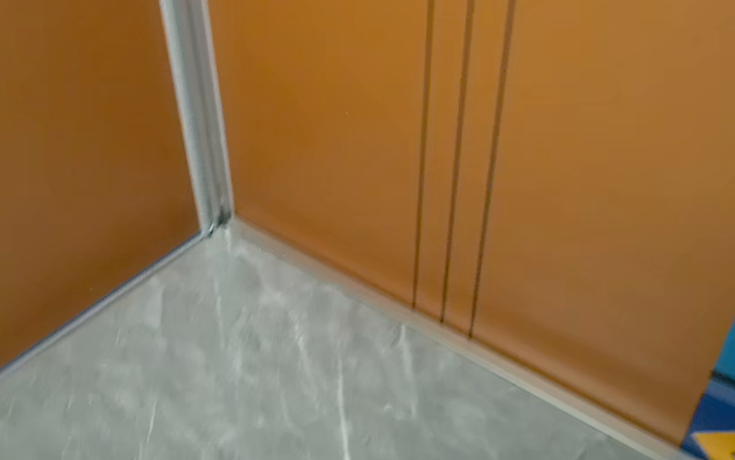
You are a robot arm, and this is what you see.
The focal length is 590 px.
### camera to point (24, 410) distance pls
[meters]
roughly 0.60 meters

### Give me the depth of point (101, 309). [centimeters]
roughly 74 centimeters

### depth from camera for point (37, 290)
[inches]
roughly 27 inches

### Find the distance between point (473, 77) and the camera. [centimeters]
roughly 58 centimeters

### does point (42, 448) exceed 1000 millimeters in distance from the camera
no

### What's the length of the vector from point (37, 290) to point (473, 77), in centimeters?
roughly 57 centimeters

